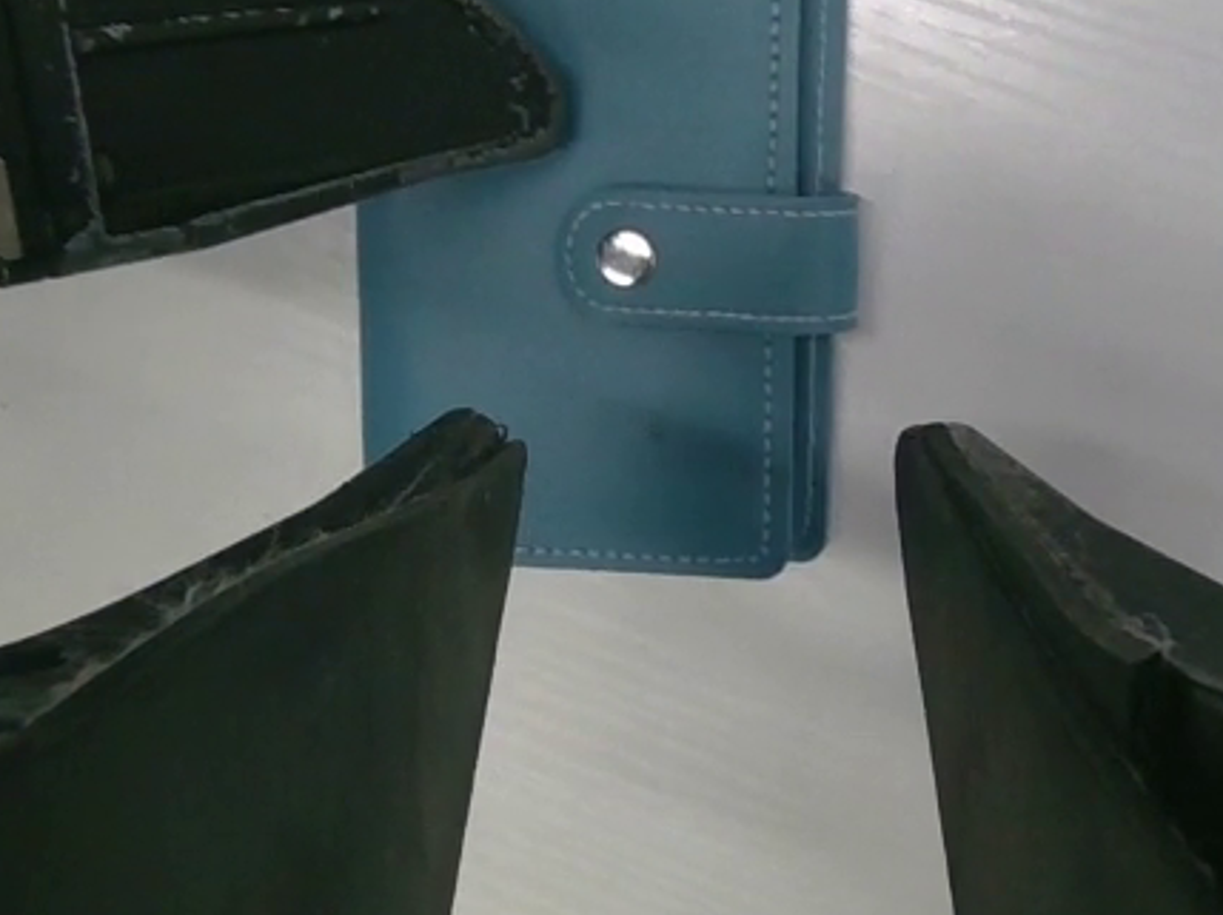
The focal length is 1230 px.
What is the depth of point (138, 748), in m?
0.057
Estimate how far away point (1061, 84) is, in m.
0.195
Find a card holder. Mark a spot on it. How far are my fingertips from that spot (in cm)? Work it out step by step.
Where the fingertips would meet: at (702, 448), depth: about 14.9 cm
Card holder: at (611, 286), depth: about 19.2 cm
Forward = object depth - fingertip depth = 19.2 - 14.9 = 4.3 cm
Right of the fingertips: about -1.5 cm
Down from the fingertips: about -2.0 cm
Total distance = sqrt(forward^2 + right^2 + down^2) = sqrt(4.3^2 + (-1.5)^2 + (-2.0)^2) = 5.0 cm
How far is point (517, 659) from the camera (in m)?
0.225
